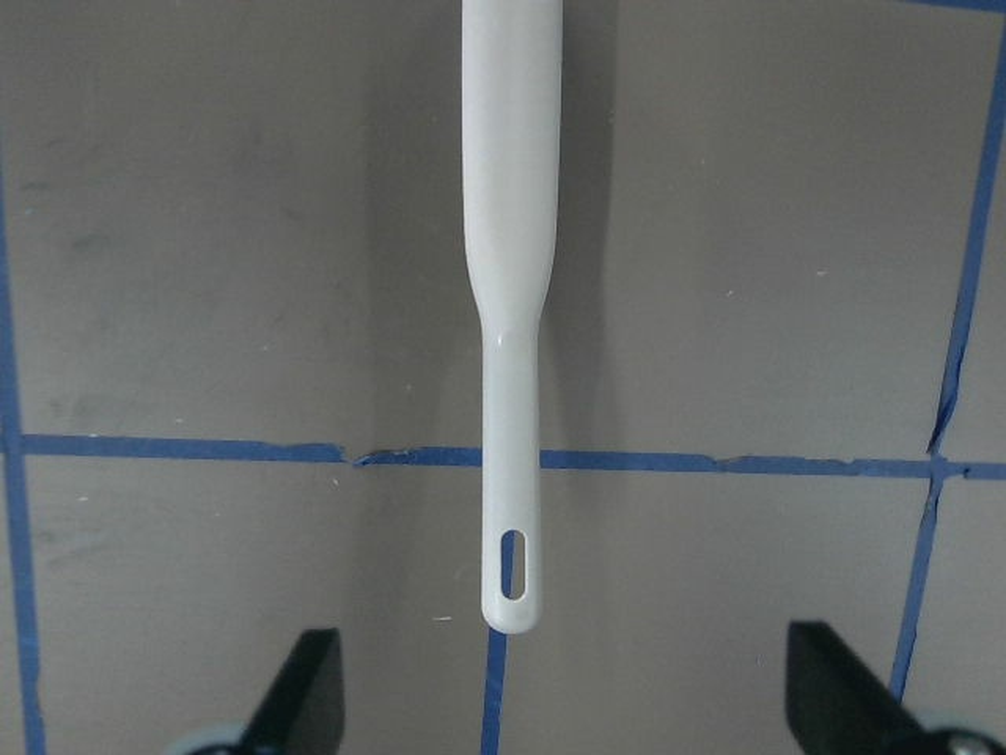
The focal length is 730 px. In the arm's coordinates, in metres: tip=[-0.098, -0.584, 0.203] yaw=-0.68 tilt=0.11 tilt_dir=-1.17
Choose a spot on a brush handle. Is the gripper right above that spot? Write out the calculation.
Brush handle: pixel (511, 38)
Where the gripper would land: (501, 469)
Error right in the image ≈ 0.007 m
Error up in the image ≈ 0.171 m
Image right, in the arm's axes = (cos(yaw), sin(yaw)) = (cos(-0.68), sin(-0.68)) = (0.778, -0.629)
Image up, in the arm's axes = (-sin(yaw), cos(yaw)) = (0.629, 0.778)
Move = error right × image right + error up × image up = 0.007 × (0.778, -0.629) + 0.171 × (0.629, 0.778) = (0.113, 0.129) m
Target = tip + move = (-0.098, -0.584) + (0.113, 0.129) = (0.015, -0.455) m
Distance to move = √(0.113² + 0.129²) = 0.171 m
Lined up (within 0.02 m)? 0.171 ≥ 0.02, so no
